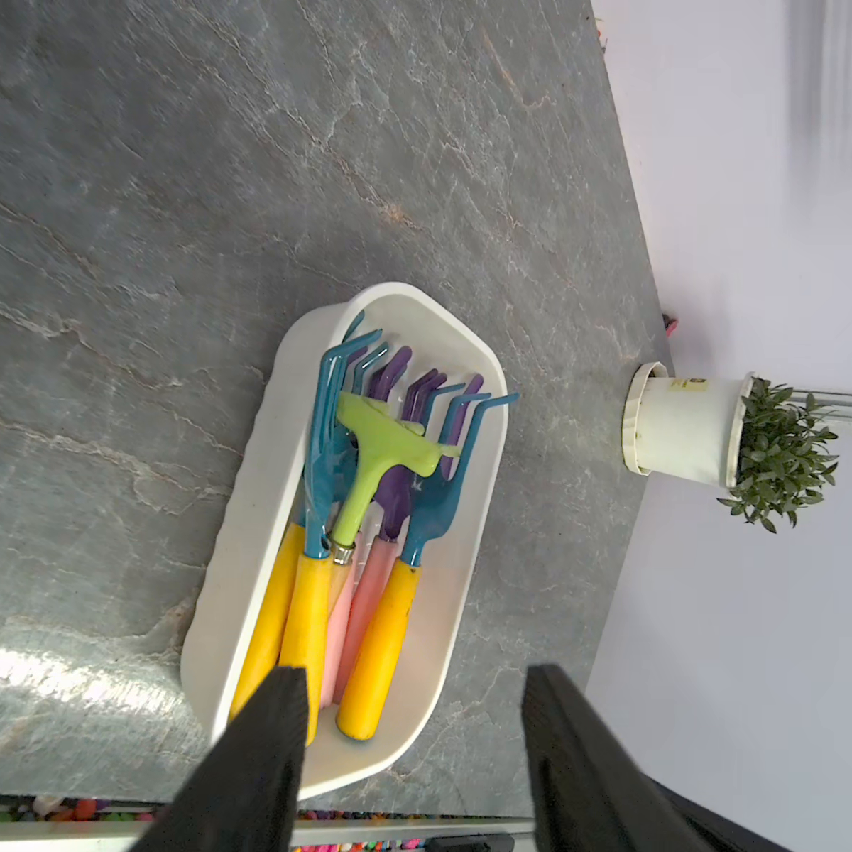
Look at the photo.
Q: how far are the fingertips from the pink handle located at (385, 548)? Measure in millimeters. Something like 214 millimeters.
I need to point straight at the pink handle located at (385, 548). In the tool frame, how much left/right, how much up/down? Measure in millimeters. It's 14 millimeters to the left and 120 millimeters down.
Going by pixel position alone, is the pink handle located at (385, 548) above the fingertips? Yes.
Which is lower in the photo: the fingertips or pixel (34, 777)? In the photo, pixel (34, 777) appears lower than the fingertips.
